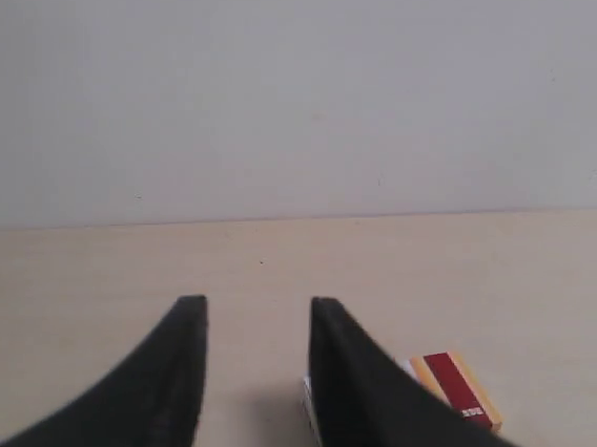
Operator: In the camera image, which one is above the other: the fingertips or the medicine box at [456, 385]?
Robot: the fingertips
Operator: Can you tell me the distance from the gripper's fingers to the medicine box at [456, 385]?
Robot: roughly 30.1 centimetres
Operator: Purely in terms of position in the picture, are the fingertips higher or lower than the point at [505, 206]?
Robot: lower
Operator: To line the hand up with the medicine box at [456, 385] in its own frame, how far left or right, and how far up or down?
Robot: right 13.8 centimetres and down 18.2 centimetres
